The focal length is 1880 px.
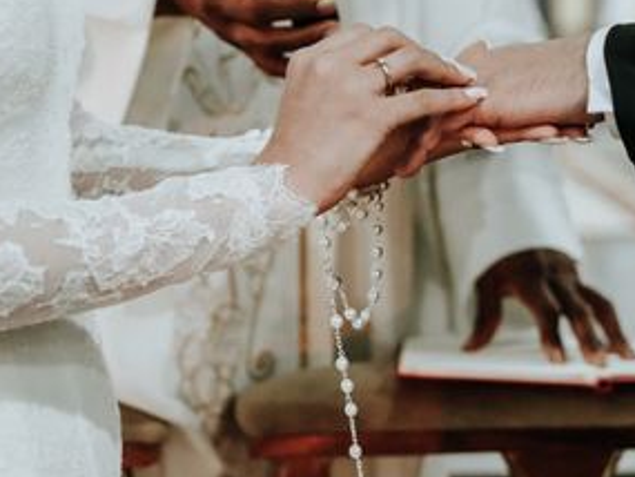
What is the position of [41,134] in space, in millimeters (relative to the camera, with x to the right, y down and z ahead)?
(-265, -99, 1805)

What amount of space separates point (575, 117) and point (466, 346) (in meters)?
1.15

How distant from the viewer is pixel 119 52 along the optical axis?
110 inches

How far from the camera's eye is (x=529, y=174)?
2.93 metres

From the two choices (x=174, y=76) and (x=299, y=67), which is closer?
(x=299, y=67)

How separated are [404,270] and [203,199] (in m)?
1.43

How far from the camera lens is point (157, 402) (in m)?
2.93

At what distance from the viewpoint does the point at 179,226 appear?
166 centimetres

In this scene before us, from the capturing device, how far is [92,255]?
1620 millimetres

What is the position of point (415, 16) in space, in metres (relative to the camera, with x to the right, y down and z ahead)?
(0.16, -0.37, 3.08)

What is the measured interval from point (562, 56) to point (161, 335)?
136 cm

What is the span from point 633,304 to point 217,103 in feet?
10.3

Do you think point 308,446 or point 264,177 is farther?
point 308,446

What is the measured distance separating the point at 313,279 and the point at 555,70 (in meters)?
1.39

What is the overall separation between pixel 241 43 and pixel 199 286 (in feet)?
1.97

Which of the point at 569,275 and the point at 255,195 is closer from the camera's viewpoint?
the point at 255,195

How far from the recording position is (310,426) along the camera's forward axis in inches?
104

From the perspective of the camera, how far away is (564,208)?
292 cm

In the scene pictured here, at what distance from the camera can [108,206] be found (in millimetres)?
1661

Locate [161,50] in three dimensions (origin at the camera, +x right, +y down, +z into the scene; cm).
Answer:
(-24, -29, 291)

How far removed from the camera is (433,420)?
258 cm
